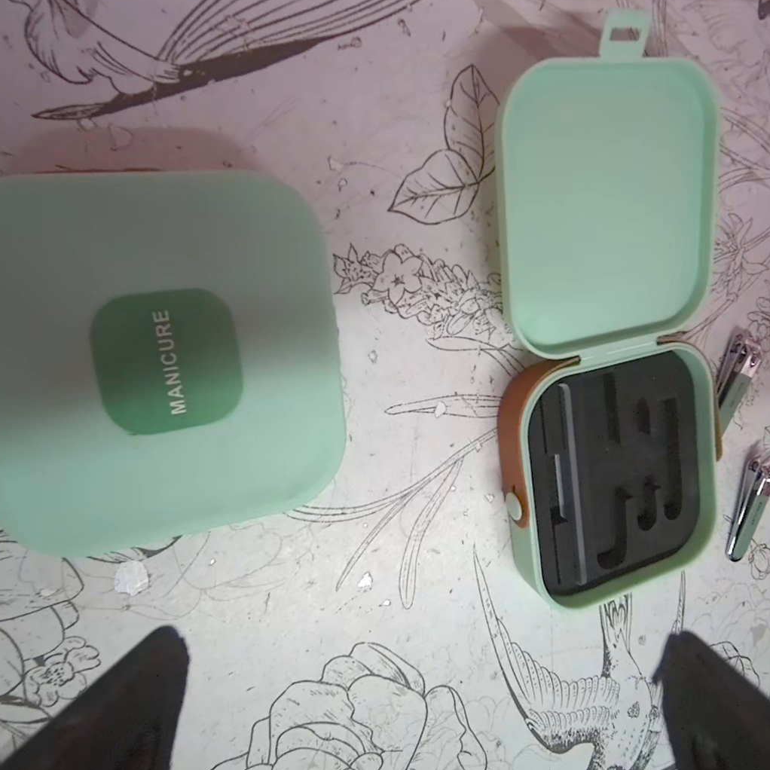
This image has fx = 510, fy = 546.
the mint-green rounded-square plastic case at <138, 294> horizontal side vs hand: left
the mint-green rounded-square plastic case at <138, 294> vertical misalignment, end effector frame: up by 1.5 in
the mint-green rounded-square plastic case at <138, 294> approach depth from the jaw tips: 3.3 in
